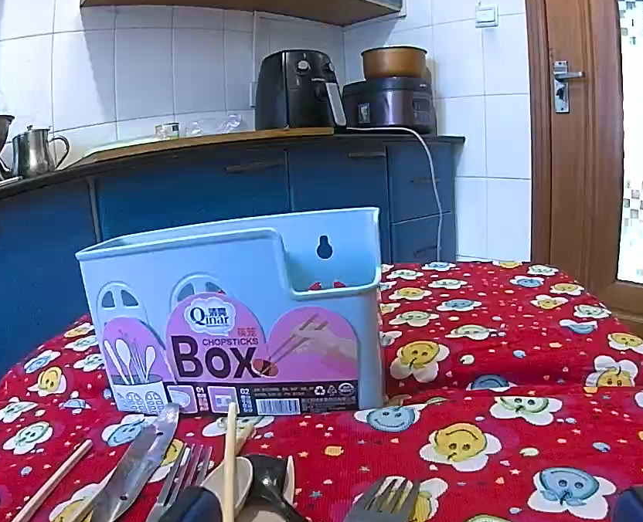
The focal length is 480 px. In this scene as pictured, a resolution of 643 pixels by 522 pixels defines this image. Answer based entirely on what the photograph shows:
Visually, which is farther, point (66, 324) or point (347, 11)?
point (347, 11)

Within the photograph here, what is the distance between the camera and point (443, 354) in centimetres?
31.2

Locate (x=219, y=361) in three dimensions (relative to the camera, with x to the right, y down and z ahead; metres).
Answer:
(-0.060, 0.056, 0.265)

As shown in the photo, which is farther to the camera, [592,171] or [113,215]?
[592,171]

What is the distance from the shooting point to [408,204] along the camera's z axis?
1448 mm

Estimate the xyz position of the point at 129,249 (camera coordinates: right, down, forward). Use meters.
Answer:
(-0.112, -0.010, 0.262)

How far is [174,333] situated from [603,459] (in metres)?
0.238

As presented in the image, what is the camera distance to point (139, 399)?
0.941ft

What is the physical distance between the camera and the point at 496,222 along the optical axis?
1574 mm

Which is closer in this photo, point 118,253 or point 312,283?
point 118,253

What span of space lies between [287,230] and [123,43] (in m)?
1.280

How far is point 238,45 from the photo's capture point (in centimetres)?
151.6

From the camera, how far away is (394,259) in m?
1.427

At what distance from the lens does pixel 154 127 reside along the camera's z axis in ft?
4.430

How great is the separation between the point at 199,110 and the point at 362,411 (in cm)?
139.7

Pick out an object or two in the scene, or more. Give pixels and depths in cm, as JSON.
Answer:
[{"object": "blue box", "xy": [235, 313], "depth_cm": 25.7}]

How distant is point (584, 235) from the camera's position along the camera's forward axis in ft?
4.434

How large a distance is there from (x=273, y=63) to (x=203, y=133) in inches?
12.28
